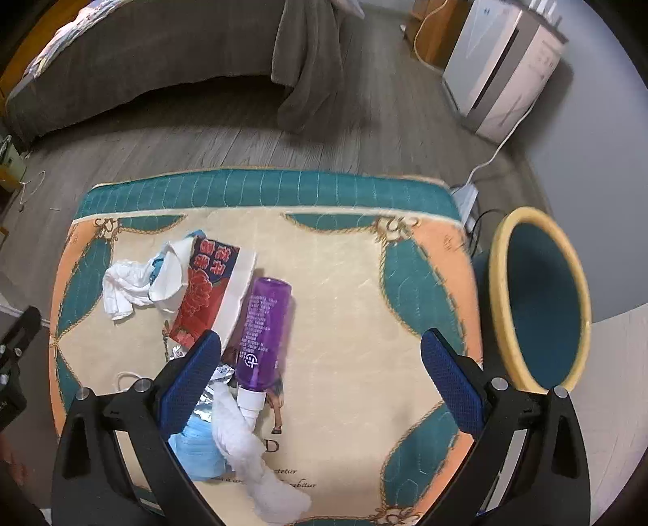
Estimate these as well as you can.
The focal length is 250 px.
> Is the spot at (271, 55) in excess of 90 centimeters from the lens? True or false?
false
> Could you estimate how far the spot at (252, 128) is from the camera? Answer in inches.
approx. 23.4 inches
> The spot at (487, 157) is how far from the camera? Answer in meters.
approx. 0.672 meters
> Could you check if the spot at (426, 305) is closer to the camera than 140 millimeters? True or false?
false
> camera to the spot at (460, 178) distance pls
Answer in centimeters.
approx. 60.6 centimeters
